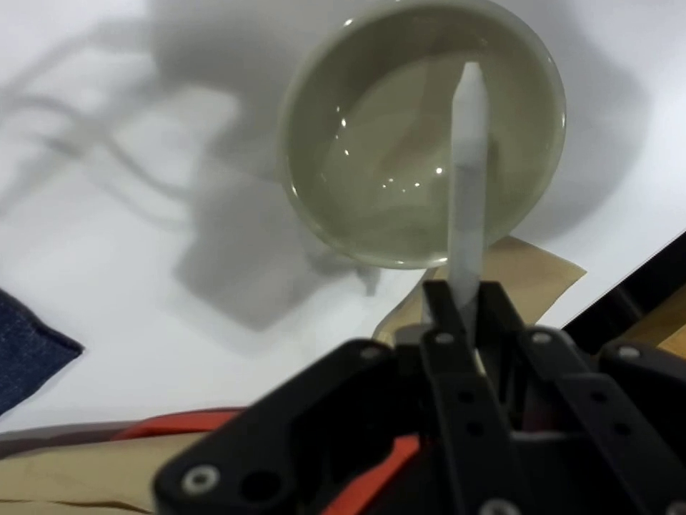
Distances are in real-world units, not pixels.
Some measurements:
The vector from the spot at [404, 493] to the spot at [551, 319] has a length of 34 centimeters.
The image puts the spot at [489, 460] at a depth of 8 centimeters.
The spot at [551, 319] has a depth from the camera of 39 centimeters.
In this image, the depth of the spot at [444, 292] is roughly 16 centimeters.
The spot at [489, 460] and the spot at [444, 292] sit about 8 centimeters from each other.
Out of the spot at [82, 395] and the spot at [402, 78], the one further from the camera is the spot at [82, 395].
